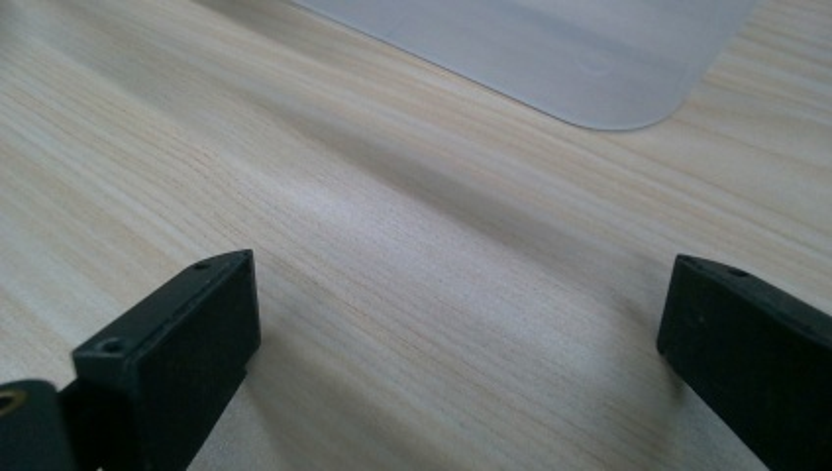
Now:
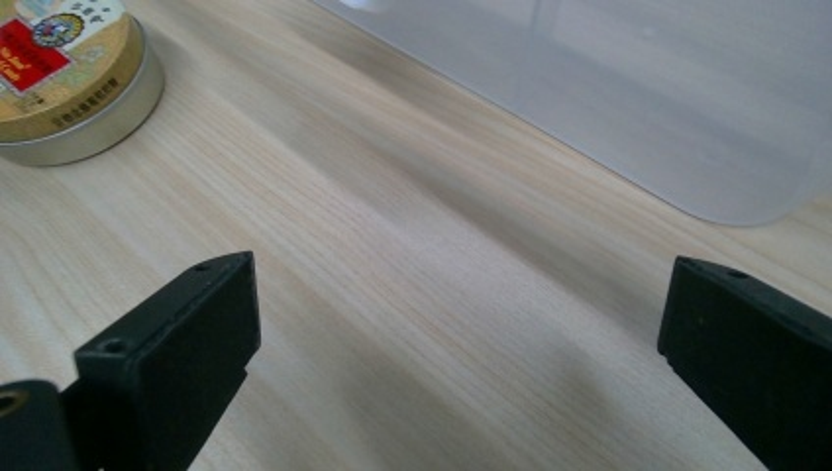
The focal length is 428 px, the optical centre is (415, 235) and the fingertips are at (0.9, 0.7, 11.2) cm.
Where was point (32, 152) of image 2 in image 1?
out of view
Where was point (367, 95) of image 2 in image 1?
[221, 33]
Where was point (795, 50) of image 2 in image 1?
out of view
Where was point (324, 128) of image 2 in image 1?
[169, 69]
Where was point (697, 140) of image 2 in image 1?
[576, 52]
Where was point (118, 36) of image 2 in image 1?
out of view
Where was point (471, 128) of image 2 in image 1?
[336, 57]
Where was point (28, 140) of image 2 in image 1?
out of view
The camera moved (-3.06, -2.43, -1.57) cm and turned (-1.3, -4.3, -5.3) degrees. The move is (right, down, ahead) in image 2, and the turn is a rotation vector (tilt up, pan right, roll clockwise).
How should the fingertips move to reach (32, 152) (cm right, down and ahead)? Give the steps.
In image 1: out of view, so can't triangulate
Estimated depth ≈ 14.4 cm
Right of the camera = (x - centre x) × depth / focal length = (32 - 415) × 14.4 / 428 = -12.9 cm
Down from the camera = (y - centre y) × depth / focal length = (152 - 235) × 14.4 / 428 = -2.8 cm
From the fingertips = (right, down, depth) - fingertips = (-12.9, -2.8, 14.4) - (0.9, 0.7, 11.2) = (-13.8, -3.5, 3.2) cm
Between the fingers? no
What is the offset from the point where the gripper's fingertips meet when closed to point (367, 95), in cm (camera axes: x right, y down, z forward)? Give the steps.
In image 1: (221, 33)
Lens distortion: small
Corrected for the turn = (221, 33) rotated by (1.3, 4.3, 5.3) degrees = (276, 12)
Shift in x = 276 - 367 = -91 px
Pixels from centre = 276 - 415 = -139 px
Depth = (focal length × move right - pixels from centre × move ahead) / shift = (428 × (-3.06) - (-139) × (-1.57)) / (-91) = (-1309.68 - 218.23) / (-91) = -1527.91 / (-91) = 16.8 cm
Right of the camera = (x - centre x) × depth / focal length = (367 - 415) × 16.8 / 428 = -1.9 cm
Down from the camera = (y - centre y) × depth / focal length = (95 - 235) × 16.8 / 428 = -5.5 cm
From the fingertips = (right, down, depth) - fingertips = (-1.9, -5.5, 16.8) - (0.9, 0.7, 11.2) = (-2.8, -6.2, 5.6) cm
Between the fingers? no
